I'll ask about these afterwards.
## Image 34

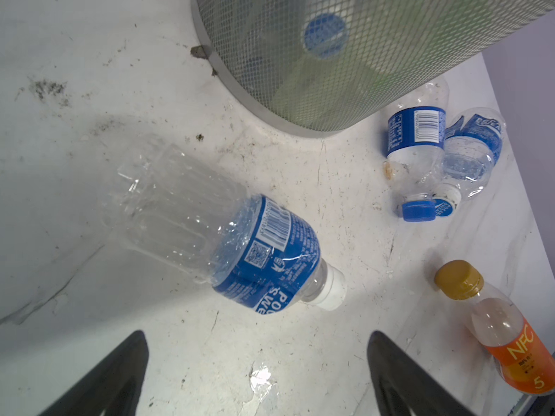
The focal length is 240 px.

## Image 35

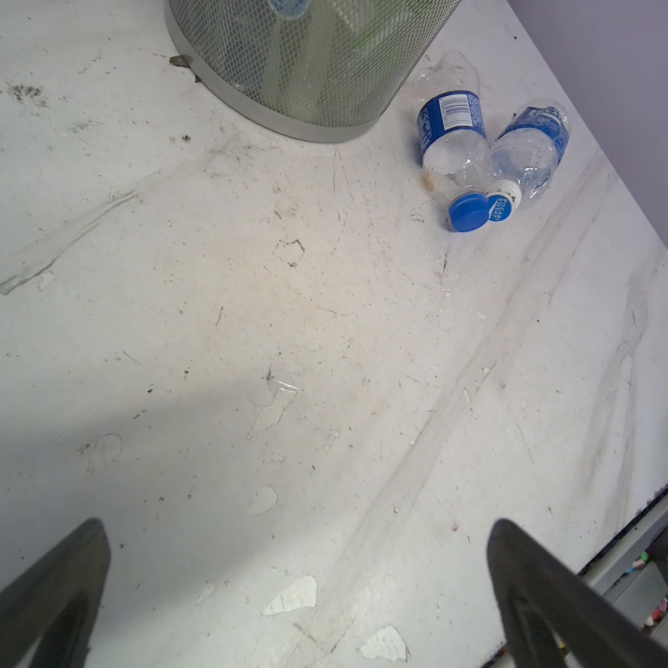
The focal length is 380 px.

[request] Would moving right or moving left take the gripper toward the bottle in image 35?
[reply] right
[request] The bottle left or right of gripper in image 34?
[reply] right
